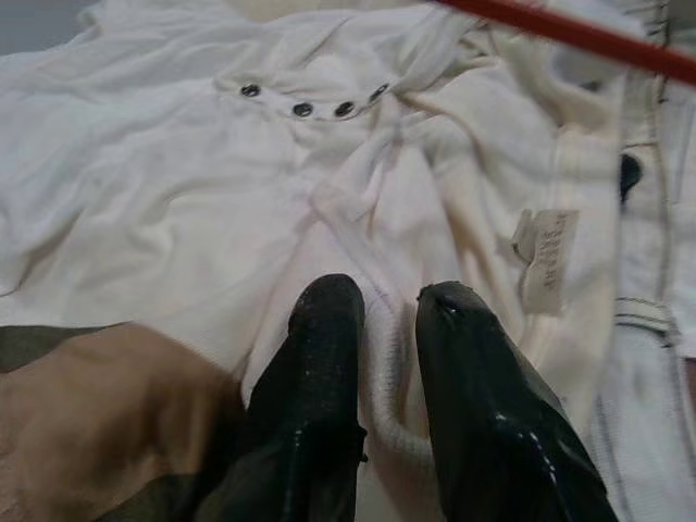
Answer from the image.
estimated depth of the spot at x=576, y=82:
20 cm.
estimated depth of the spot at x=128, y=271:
16 cm.
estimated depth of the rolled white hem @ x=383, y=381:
9 cm.
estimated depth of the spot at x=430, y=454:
8 cm.
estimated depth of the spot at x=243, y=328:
12 cm.
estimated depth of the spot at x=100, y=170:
21 cm.
